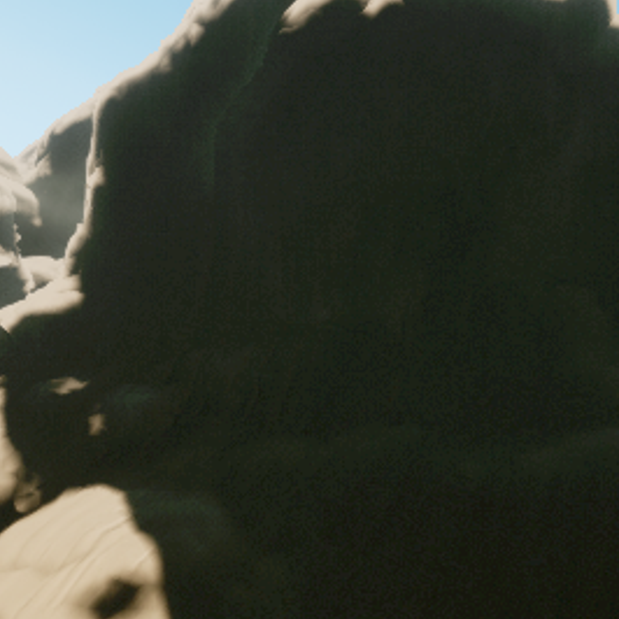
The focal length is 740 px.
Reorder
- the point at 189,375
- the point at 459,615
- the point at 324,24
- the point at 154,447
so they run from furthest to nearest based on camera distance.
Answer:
the point at 189,375, the point at 154,447, the point at 324,24, the point at 459,615

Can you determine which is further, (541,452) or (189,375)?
(189,375)

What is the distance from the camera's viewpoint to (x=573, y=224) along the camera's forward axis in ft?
111

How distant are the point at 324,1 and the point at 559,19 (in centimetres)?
1115

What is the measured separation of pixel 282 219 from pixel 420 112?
25.0 ft

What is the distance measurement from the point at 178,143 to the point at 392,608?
816 inches

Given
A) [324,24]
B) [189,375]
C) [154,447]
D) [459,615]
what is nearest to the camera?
[459,615]

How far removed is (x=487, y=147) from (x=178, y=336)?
15923 millimetres

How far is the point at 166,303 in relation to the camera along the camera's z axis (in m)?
34.6

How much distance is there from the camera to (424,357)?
33403 millimetres

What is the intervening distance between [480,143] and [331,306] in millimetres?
10052

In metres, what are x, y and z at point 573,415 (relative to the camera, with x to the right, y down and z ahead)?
(10.71, 3.96, 31.49)

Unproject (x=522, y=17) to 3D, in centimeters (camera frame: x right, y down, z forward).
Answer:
(968, -1328, 3191)

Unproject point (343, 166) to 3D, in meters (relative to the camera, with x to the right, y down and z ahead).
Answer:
(1.46, -6.23, 31.01)

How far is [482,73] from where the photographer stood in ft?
101

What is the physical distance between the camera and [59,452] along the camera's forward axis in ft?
98.7

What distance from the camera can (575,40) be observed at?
32.9m

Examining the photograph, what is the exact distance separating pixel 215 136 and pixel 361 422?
44.4 feet

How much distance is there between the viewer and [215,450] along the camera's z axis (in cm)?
3092

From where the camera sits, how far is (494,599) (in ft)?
88.8

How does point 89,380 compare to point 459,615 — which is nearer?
point 459,615

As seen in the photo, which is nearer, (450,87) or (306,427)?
(450,87)

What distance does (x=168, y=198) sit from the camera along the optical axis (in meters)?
33.6
